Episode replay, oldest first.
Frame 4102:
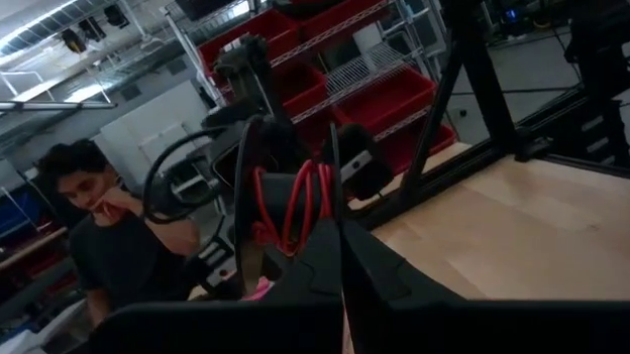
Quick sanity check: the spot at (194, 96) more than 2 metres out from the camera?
Yes.
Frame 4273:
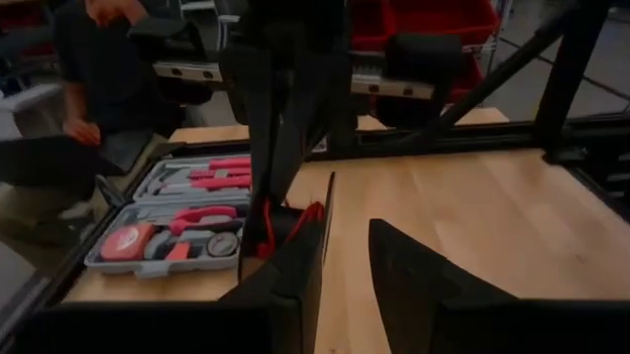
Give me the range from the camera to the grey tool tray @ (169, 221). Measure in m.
0.48 metres.
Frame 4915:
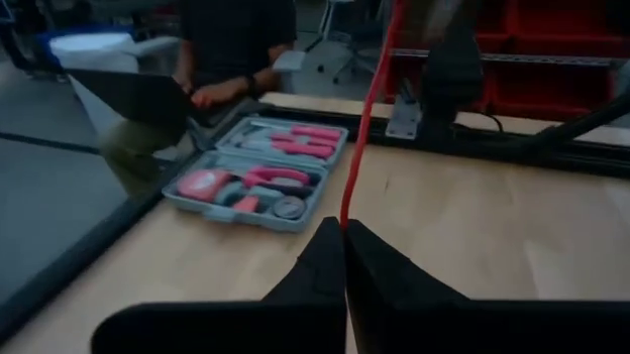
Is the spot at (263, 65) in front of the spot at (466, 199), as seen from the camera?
No.
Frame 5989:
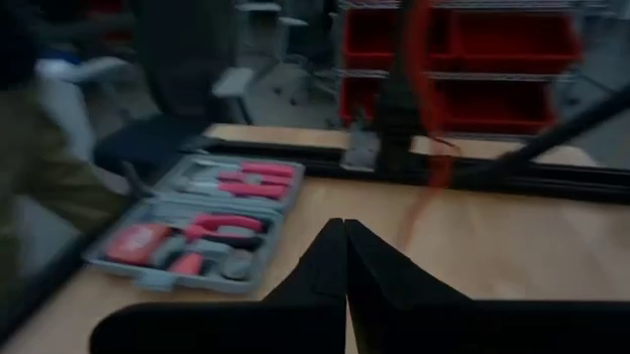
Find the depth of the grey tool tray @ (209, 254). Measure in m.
0.38 metres.
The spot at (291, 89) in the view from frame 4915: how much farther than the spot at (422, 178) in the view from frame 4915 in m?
0.77 metres.
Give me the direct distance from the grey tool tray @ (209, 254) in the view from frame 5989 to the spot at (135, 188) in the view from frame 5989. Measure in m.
0.18 metres.
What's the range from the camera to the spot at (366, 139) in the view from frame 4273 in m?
0.63 metres.
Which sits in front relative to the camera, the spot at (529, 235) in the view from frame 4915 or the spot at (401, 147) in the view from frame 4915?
The spot at (529, 235) in the view from frame 4915.
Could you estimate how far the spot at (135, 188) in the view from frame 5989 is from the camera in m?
0.48 metres.
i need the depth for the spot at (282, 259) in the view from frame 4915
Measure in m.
0.38 metres.
